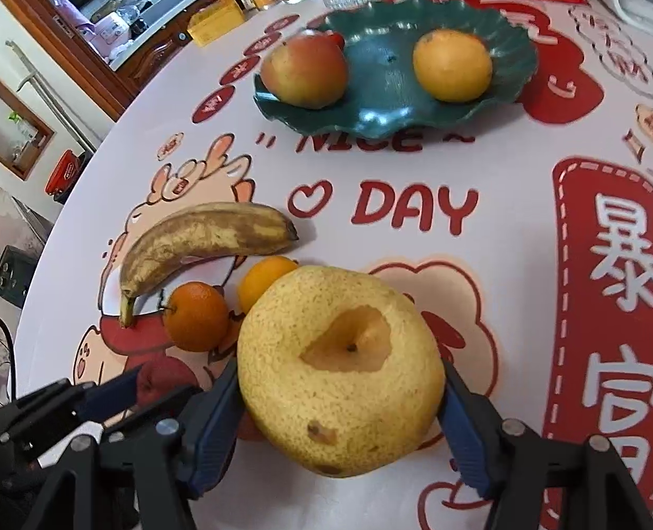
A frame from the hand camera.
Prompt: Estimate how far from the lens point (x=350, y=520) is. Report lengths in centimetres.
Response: Approximately 11.5 cm.

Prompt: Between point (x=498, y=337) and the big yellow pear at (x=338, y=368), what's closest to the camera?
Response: The big yellow pear at (x=338, y=368).

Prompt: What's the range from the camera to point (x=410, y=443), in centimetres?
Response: Approximately 8.0 cm.

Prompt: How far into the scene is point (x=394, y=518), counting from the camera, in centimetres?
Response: Approximately 11.0 cm.

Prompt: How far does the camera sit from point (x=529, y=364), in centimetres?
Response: Approximately 11.9 cm.

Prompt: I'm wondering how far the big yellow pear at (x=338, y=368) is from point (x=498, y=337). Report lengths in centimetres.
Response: Approximately 8.9 cm.

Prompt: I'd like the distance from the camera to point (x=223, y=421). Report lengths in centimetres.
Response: Approximately 8.4 cm.

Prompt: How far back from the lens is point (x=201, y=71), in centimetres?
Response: Approximately 39.6 cm.

